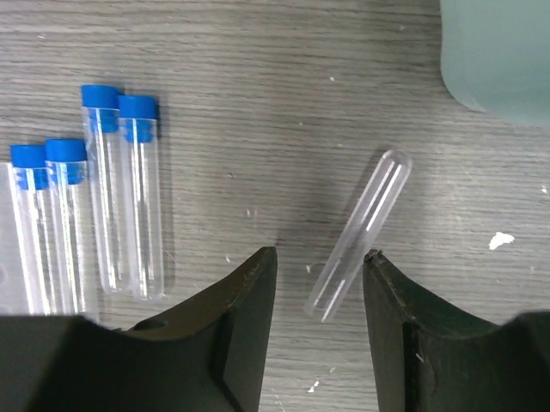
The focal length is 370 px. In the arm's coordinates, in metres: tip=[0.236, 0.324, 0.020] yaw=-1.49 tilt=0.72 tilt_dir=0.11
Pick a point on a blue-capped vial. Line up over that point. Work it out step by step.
Blue-capped vial: at (138, 107)
Going straight down, the gripper lands at: (318, 249)
Gap right in the picture ≈ -0.066 m
Gap up in the picture ≈ 0.057 m
Picture right, in the arm's axes = (cos(yaw), sin(yaw)) = (cos(-1.49), sin(-1.49)) = (0.081, -0.997)
Picture up, in the arm's axes = (-sin(yaw), cos(yaw)) = (0.997, 0.081)
Move = gap right × picture right + gap up × picture up = -0.066 × (0.081, -0.997) + 0.057 × (0.997, 0.081) = (0.051, 0.070) m
Goal = tip + move = (0.236, 0.324) + (0.051, 0.070) = (0.287, 0.394) m
Length of the move = √(0.051² + 0.070²) = 0.087 m
Lined up before the move (within 0.02 m)? 0.087 ≥ 0.02, so no
